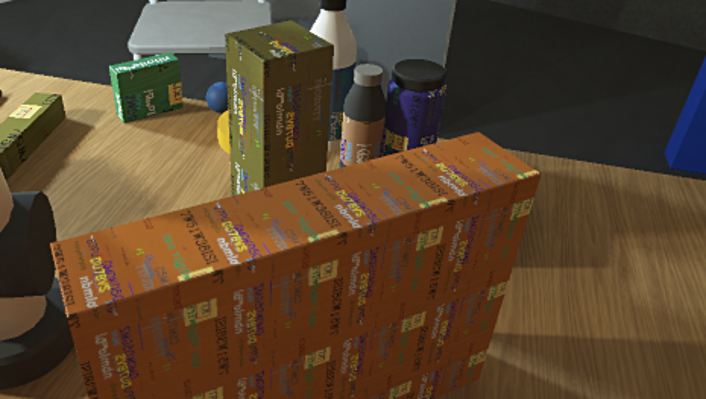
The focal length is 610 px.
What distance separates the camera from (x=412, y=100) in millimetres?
671

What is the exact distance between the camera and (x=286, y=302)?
334mm

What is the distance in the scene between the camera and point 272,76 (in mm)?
508

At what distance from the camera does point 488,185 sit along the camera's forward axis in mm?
374

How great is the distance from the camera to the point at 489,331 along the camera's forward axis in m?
0.469

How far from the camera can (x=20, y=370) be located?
0.437m

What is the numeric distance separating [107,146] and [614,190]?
60.9 cm

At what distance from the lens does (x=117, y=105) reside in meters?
0.782

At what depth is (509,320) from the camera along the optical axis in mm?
561

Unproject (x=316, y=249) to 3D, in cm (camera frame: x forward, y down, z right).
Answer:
(32.3, 2.6, -2.0)

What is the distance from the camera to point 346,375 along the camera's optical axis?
0.405 m

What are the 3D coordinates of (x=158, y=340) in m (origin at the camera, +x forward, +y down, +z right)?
(0.299, 0.072, -0.098)

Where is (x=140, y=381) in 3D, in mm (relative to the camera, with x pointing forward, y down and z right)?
(309, 96, -111)
